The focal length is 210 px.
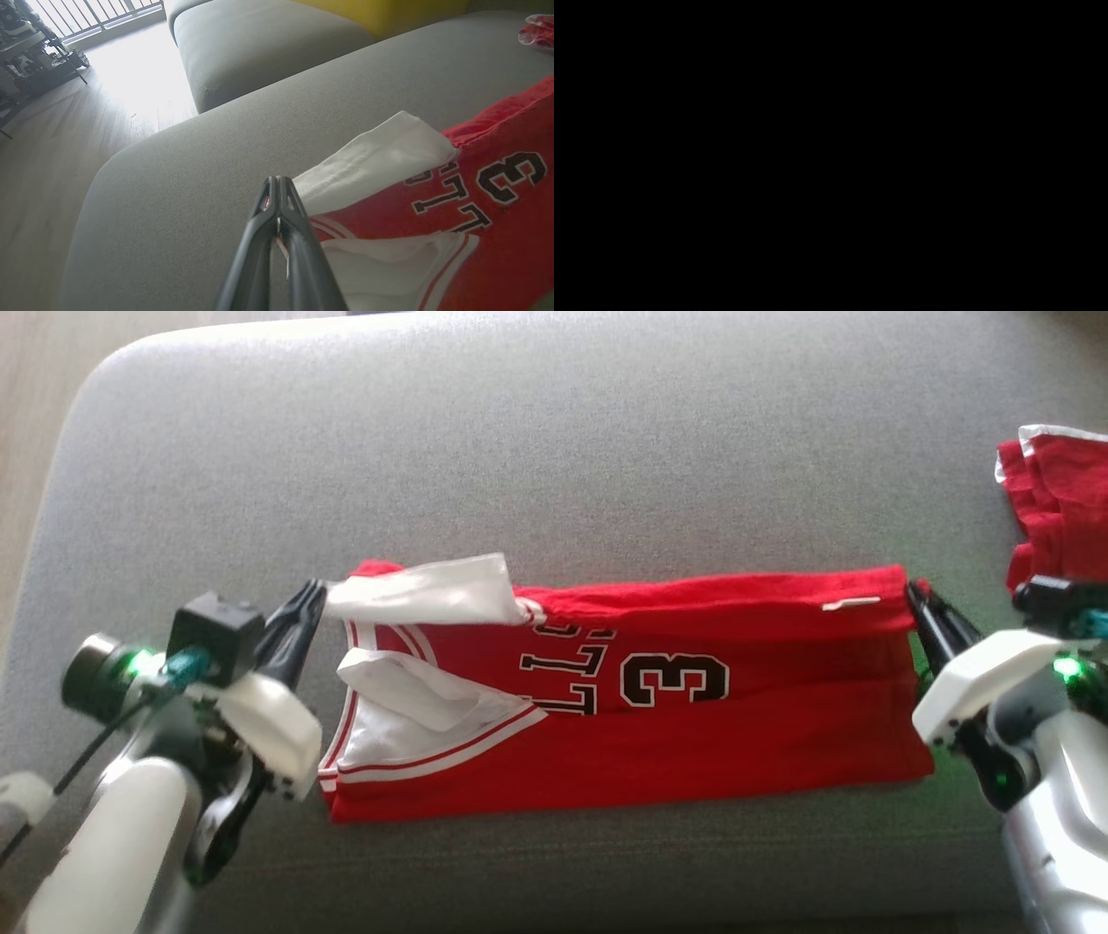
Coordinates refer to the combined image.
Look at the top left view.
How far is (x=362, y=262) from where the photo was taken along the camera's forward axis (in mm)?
180

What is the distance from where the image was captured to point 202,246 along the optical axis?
0.741ft

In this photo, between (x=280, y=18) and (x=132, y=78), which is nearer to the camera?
(x=280, y=18)

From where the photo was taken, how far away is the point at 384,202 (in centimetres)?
21.4

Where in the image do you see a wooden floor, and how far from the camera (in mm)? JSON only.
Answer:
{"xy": [43, 172], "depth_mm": 1062}

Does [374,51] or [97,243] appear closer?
[97,243]

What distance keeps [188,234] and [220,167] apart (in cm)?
9.5

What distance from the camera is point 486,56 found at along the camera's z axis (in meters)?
0.341

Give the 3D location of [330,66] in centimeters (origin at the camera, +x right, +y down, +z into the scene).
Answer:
(11.2, -20.4, 43.5)

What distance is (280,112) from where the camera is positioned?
34.9 centimetres

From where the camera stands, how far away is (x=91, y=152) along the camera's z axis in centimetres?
110.1

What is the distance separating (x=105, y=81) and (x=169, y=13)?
2.730ft

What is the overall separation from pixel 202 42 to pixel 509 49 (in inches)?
32.40

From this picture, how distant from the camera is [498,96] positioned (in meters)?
0.276

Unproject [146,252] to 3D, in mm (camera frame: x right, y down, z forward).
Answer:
(-149, 101, 237)

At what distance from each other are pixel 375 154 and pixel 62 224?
1177 mm

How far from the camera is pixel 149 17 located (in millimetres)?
2819

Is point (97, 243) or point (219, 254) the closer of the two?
point (219, 254)
